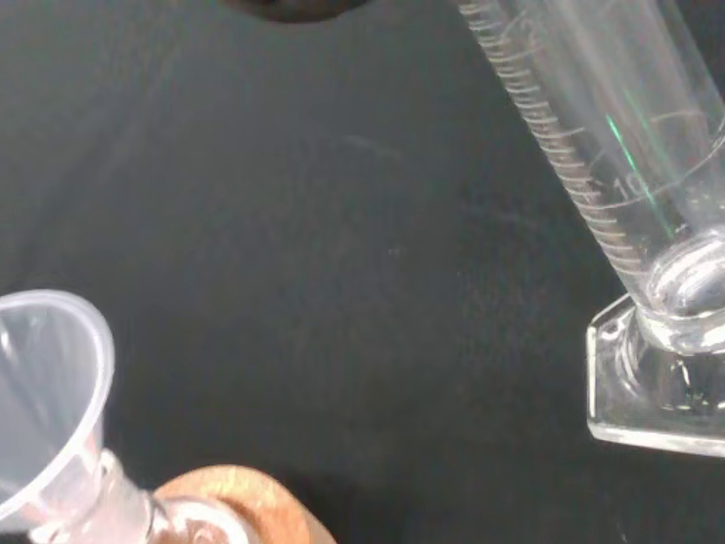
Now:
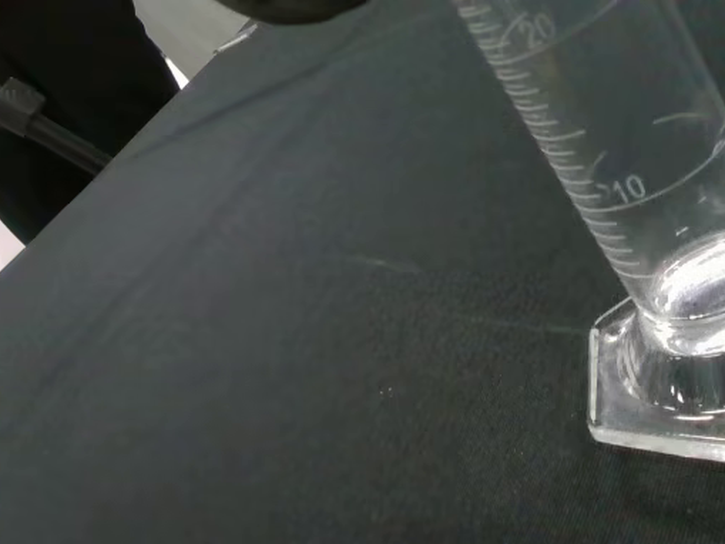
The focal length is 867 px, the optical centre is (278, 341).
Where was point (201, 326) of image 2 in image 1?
[211, 178]
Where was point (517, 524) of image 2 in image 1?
[497, 343]
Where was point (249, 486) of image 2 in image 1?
[298, 313]
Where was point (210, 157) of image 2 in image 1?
out of view
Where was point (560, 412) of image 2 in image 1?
[518, 275]
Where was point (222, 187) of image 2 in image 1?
[187, 33]
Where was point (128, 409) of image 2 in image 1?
[163, 245]
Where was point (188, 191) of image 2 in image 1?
[148, 30]
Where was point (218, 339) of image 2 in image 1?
[233, 192]
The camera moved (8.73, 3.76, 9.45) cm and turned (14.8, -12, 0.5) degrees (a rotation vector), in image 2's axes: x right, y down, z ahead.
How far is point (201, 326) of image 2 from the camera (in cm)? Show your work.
In image 1: (211, 178)
Lens distortion: small
Without the rotation = (211, 178) rotated by (-14.8, 12, -0.5) degrees = (394, 404)
Parallax in x = 394 - 201 = 193 px
Pixels from centre = 394 - 278 = 116 px
Depth = (focal length · move right - pixels from centre · move ahead) / parallax = (867 · 8.73 - 116 · 9.45) / 193 = (7568.91 - 1096.2) / 193 = 6472.71 / 193 = 33.5 cm
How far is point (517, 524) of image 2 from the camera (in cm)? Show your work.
In image 1: (497, 343)
Lens distortion: small
Without the rotation = (497, 343) rotated by (-14.8, 12, -0.5) degrees = (719, 580)
Parallax in x = 719 - 517 = 202 px
Pixels from centre = 719 - 278 = 441 px
Depth = (focal length · move right - pixels from centre · move ahead) / parallax = (867 · 8.73 - 441 · 9.45) / 202 = (7568.91 - 4167.45) / 202 = 3401.46 / 202 = 16.8 cm
